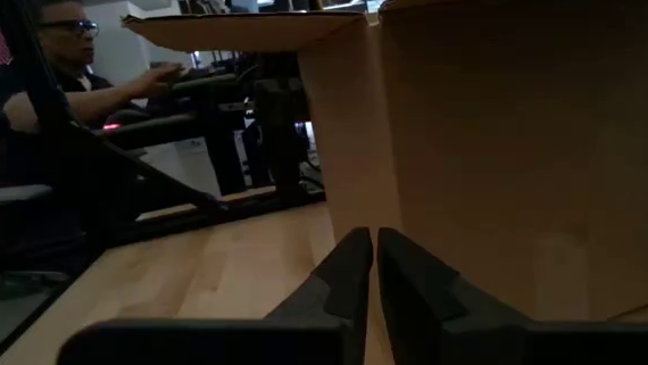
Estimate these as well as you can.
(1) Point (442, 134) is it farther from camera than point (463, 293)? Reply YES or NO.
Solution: YES
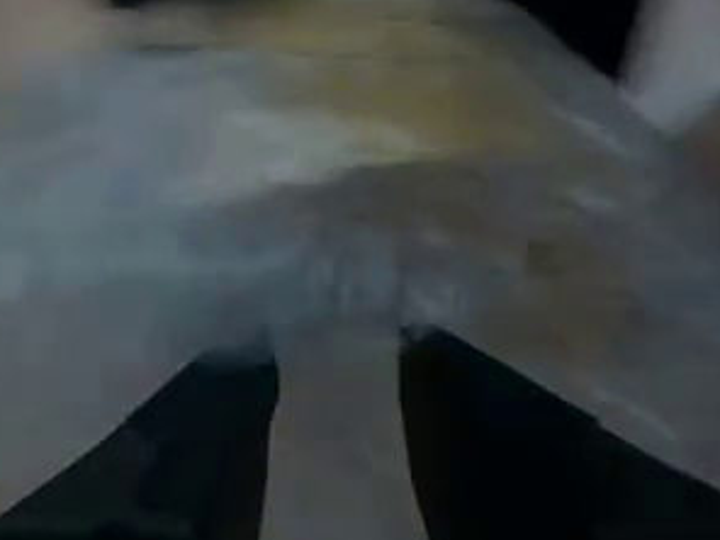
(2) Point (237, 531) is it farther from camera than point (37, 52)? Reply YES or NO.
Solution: NO
